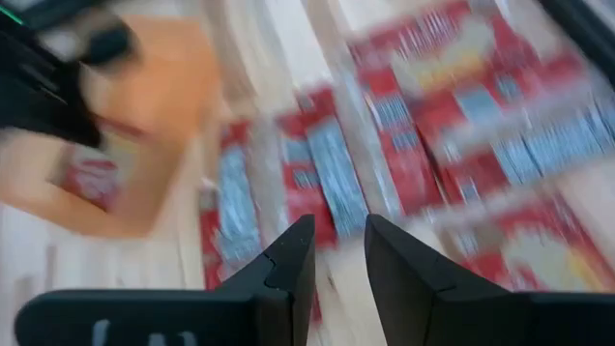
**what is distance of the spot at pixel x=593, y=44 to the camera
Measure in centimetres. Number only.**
28.6

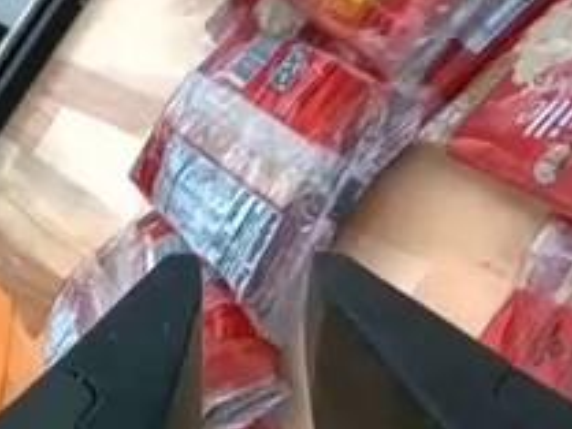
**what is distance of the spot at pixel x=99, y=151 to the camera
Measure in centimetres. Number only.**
53.8

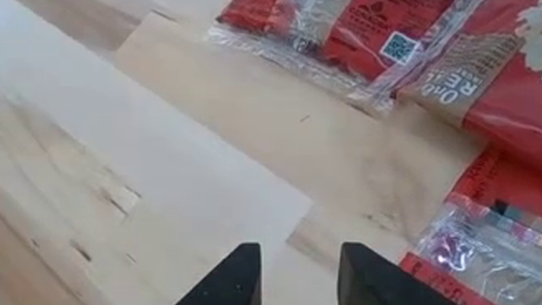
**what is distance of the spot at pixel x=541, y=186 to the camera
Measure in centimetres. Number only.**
18.9

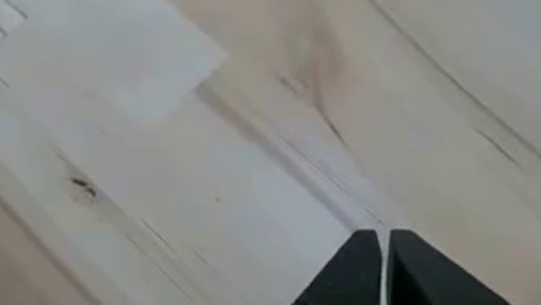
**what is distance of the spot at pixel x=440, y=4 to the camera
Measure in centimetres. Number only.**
22.9

